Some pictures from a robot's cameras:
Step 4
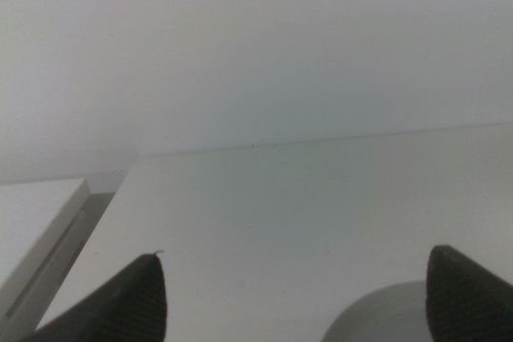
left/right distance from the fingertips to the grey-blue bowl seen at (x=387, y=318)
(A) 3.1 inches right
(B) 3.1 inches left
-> A
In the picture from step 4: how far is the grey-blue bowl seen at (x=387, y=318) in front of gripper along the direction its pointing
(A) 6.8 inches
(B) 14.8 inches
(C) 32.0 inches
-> A
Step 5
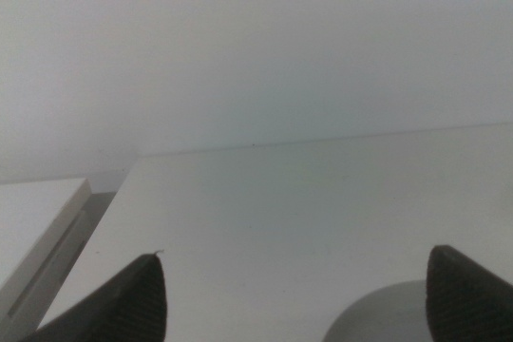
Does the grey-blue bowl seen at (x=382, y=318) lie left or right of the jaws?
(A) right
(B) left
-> A
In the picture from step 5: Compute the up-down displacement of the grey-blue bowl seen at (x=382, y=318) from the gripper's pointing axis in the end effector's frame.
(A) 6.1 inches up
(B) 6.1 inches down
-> B
